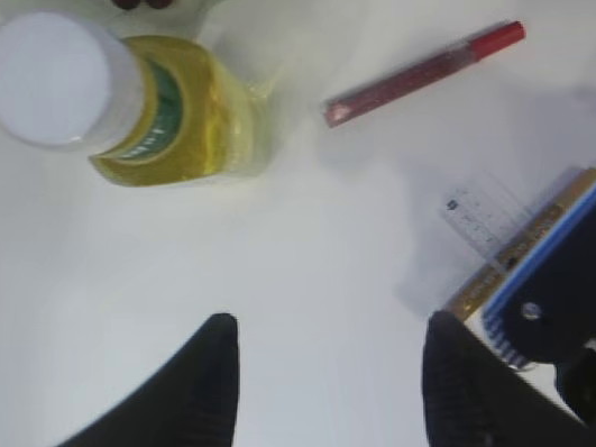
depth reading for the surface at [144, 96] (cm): 17.1
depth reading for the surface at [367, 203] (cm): 35.0
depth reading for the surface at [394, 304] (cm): 35.3
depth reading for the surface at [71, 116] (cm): 15.5
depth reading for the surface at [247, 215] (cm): 35.8
